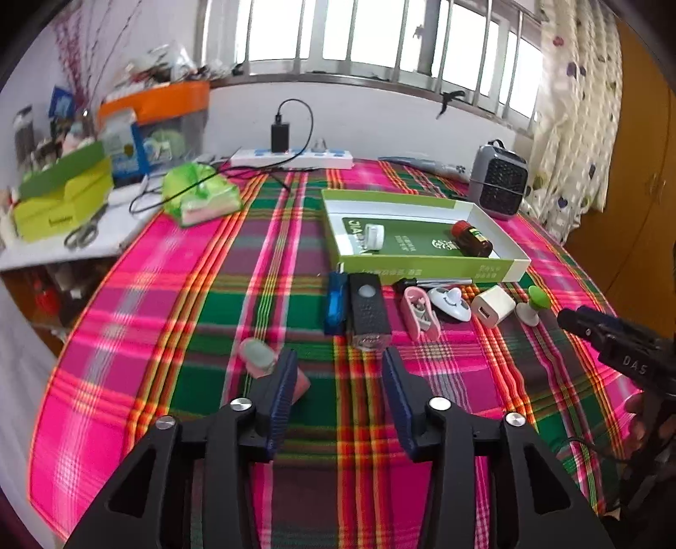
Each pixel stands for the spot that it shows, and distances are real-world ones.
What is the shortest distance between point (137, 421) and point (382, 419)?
6.52 inches

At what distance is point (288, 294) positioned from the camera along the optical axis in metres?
0.222

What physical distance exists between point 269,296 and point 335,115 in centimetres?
62.2

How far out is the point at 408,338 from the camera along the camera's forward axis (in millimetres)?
199

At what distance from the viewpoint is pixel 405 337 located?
199 millimetres

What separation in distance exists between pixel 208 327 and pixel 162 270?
10.2 cm

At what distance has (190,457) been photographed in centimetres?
6.1

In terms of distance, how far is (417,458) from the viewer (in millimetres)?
65

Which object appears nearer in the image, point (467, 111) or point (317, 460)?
point (317, 460)

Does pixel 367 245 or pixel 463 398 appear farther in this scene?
pixel 367 245

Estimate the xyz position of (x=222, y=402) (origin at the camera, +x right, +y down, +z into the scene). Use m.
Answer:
(-0.074, 0.074, 0.146)

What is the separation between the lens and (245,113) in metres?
0.568

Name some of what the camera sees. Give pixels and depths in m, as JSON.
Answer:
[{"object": "plaid tablecloth", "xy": [169, 304], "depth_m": 0.198}, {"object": "black box", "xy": [367, 311], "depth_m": 0.188}]

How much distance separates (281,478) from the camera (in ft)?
0.377

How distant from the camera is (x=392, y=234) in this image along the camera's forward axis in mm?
310

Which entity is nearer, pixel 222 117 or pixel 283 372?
pixel 283 372

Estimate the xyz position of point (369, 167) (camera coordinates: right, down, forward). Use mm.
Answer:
(74, -272, 540)

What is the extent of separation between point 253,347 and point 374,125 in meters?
0.709
